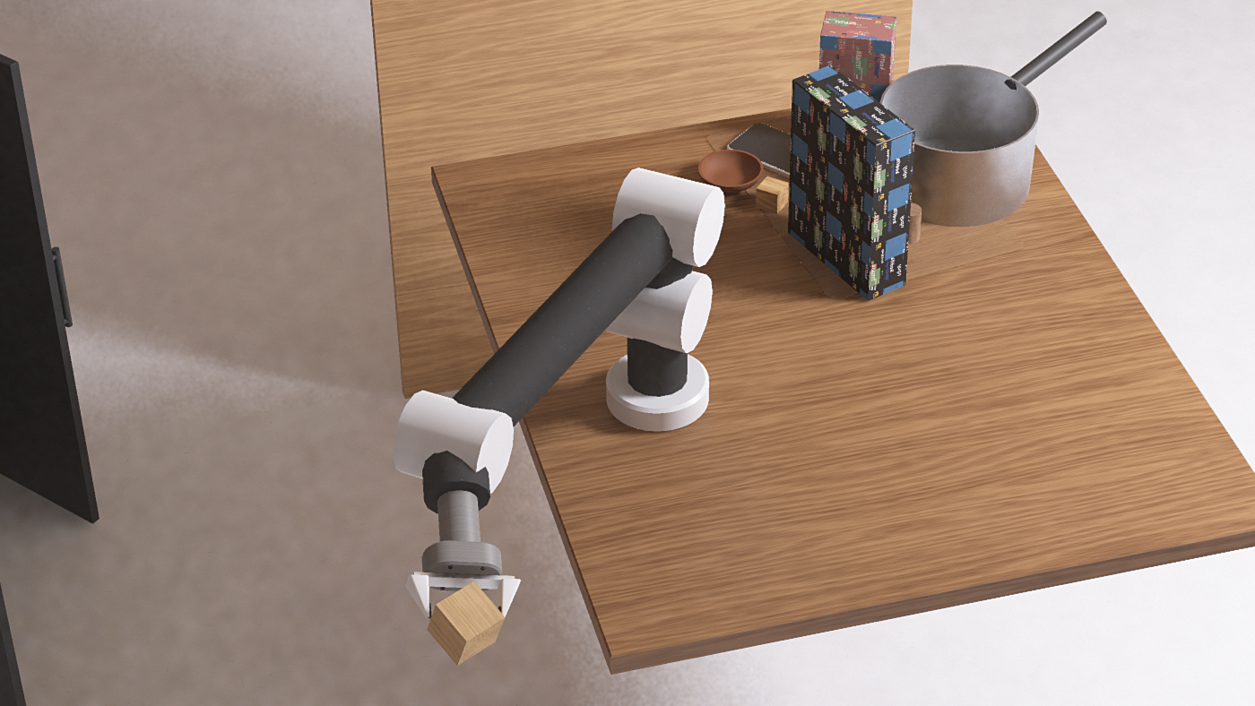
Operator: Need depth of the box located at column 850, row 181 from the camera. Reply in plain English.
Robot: It's about 335 centimetres away.
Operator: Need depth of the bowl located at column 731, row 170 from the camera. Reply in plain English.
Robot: It's about 362 centimetres away.
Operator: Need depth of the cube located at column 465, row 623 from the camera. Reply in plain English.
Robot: It's about 283 centimetres away.
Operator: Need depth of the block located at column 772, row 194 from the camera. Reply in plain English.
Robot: It's about 354 centimetres away.
